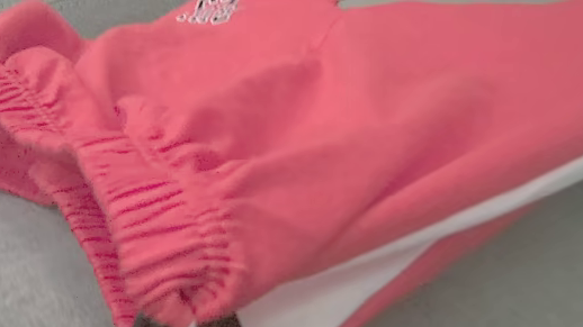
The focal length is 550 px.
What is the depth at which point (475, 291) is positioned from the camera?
18.3 centimetres

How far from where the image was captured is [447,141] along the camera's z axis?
191 millimetres

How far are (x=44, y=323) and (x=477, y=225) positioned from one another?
12.8cm

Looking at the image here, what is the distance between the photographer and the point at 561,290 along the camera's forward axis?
0.192 meters

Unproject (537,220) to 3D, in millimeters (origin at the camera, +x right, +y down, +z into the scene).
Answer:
(88, 22, 218)

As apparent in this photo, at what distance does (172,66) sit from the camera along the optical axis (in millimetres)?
241

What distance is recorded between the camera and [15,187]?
18.2cm

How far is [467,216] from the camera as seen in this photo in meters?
0.169

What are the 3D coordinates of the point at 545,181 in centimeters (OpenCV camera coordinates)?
(7.7, 0.7, 18.7)

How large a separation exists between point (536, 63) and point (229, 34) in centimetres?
13.2

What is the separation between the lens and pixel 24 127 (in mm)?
149

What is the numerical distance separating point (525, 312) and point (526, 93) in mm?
87

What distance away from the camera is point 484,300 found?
0.180m

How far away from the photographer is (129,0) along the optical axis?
465 mm

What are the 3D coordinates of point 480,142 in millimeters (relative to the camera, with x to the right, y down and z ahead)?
(60, -6, 195)
